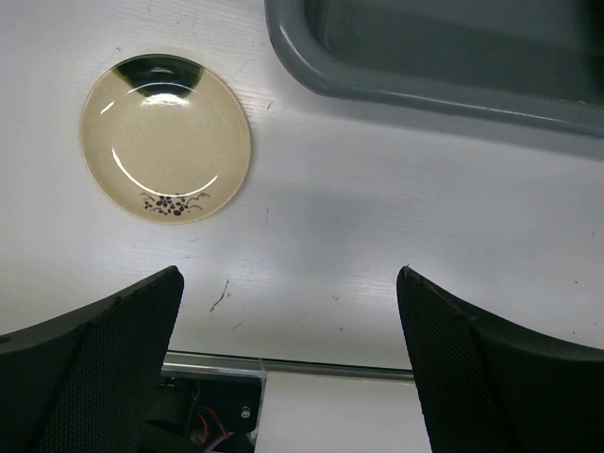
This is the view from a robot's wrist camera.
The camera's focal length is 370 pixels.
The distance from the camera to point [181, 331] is 40.0 cm.
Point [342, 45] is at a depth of 33.8 cm.
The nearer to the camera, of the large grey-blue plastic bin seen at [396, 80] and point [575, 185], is the large grey-blue plastic bin seen at [396, 80].
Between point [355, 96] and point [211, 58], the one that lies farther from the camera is point [211, 58].
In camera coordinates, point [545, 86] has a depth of 36.3 cm.
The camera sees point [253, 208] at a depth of 37.1 cm.
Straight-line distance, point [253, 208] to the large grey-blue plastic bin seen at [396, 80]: 19.9 cm.
